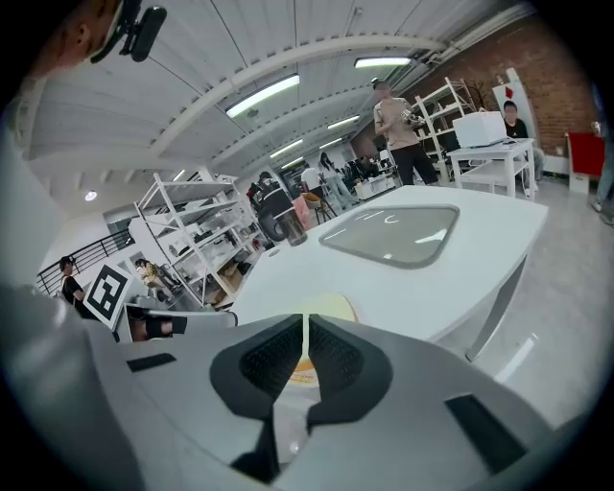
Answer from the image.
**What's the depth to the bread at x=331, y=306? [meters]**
Approximately 0.193 m.

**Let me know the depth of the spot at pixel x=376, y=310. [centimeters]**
Approximately 18.1 cm.

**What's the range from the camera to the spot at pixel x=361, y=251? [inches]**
Approximately 12.6 in.

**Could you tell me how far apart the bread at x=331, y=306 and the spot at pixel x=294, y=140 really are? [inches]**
Approximately 225.4 in.

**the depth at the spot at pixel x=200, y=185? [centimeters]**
Approximately 194.3 cm.

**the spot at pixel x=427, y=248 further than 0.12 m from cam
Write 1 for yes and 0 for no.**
1

